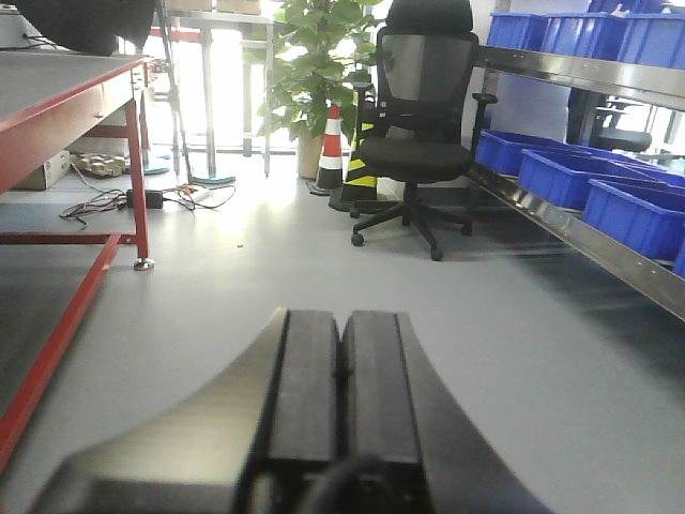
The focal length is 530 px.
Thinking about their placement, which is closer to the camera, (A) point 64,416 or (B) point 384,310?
(A) point 64,416

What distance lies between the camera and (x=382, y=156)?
2.219 meters

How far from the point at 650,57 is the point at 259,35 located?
217.7 centimetres

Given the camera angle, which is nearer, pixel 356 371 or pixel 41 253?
pixel 356 371

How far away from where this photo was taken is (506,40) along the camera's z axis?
7.550 ft

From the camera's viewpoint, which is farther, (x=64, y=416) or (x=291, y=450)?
(x=64, y=416)

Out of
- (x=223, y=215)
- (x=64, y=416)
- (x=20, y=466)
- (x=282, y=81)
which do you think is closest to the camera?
(x=20, y=466)

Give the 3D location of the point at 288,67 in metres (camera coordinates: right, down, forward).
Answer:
(-0.259, -0.949, 3.075)

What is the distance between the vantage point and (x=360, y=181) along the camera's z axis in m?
2.854

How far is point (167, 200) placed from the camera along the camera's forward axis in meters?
2.797

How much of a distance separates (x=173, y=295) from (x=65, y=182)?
1.577 m

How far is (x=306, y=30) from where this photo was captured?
9.595ft

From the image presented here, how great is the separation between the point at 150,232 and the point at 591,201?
1.838m

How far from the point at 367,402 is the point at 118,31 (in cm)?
232.5

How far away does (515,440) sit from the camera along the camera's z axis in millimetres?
1328

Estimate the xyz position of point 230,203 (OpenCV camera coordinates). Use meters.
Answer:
(-0.557, -0.148, 2.873)

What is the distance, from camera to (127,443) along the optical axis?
7.0cm

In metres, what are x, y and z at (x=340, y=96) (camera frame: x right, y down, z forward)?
(0.044, -0.752, 2.959)

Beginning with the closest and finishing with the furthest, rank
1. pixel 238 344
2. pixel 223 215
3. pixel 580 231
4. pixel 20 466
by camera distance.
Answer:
pixel 20 466 → pixel 238 344 → pixel 580 231 → pixel 223 215

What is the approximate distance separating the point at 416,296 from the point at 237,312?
0.676m

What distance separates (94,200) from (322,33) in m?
1.521

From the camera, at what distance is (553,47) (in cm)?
198.7

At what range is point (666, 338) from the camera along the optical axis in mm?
1824
